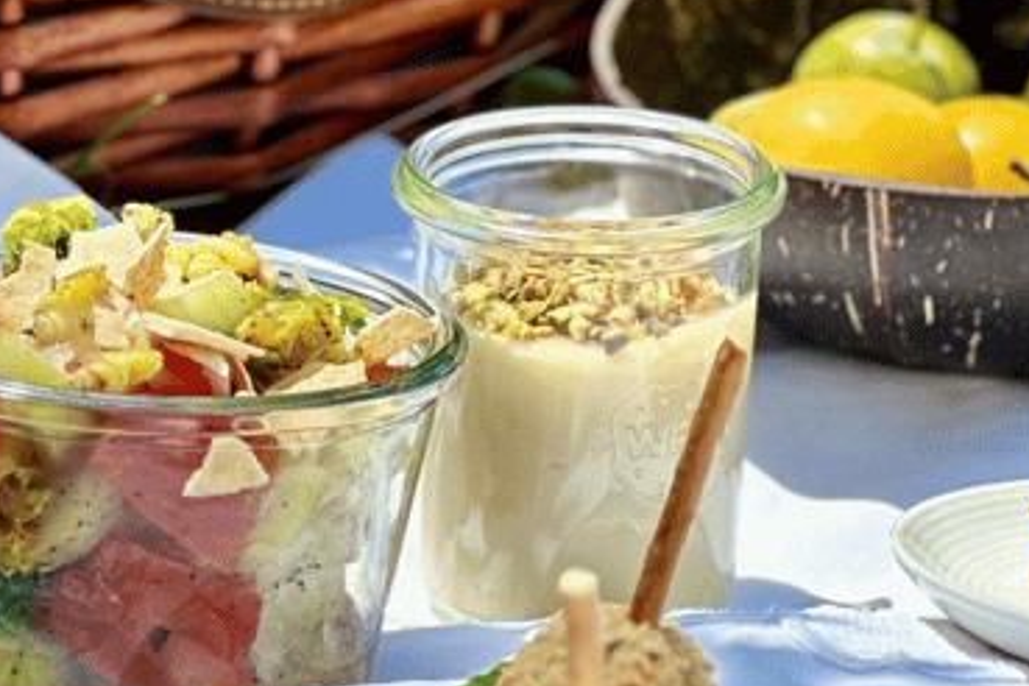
<question>How far is the glass jar with salad seen at (126, 461) from where the picture was taken? Measure in centimeters. Roughly is fine.</question>
<answer>67 cm</answer>
<question>How far is the lemon seen at (857, 132) from where the picture was taken? Measure in centimeters. Roughly is fine.</question>
<answer>84 cm</answer>
<question>How far is pixel (310, 500) from where the picture was taken? Measure in centimeters. Roughly is fine.</question>
<answer>69 cm</answer>
<question>How far is the glass jar with cream seen at (578, 347) from where the picture was taken? Measure in centimeters. Roughly is fine.</question>
<answer>73 cm</answer>
<question>How far is pixel (639, 143) from where the picture was taken? Measure in centimeters. Roughly is fine.</question>
<answer>81 cm</answer>
